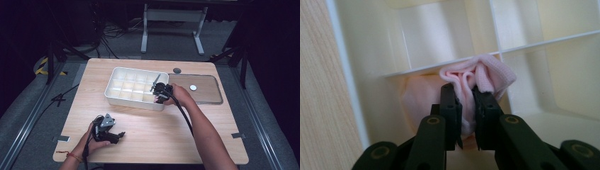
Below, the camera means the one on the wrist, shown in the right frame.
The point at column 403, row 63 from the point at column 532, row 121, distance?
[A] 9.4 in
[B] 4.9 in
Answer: B
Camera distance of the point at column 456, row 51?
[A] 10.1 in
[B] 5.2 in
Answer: B
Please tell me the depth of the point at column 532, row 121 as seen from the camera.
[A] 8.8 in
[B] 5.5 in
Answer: B
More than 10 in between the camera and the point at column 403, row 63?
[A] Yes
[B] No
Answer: B
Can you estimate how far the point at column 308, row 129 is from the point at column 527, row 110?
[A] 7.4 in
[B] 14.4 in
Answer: A
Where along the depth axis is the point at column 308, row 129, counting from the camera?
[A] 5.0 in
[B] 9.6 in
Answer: A
